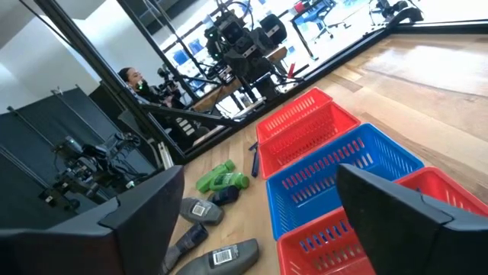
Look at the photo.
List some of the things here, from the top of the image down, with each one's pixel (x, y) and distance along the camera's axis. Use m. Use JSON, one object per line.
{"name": "blue office chair", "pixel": [316, 14], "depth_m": 4.027}
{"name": "red plastic basket", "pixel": [311, 121], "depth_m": 0.432}
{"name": "green bottle", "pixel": [239, 180], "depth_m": 0.471}
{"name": "green bottle", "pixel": [203, 184], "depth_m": 0.551}
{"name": "blue plastic basket", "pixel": [305, 191], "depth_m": 0.342}
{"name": "dark gray bottle", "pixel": [194, 210], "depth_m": 0.451}
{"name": "red plastic basket", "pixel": [327, 244], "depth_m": 0.232}
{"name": "dark gray bottle", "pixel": [236, 259], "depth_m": 0.305}

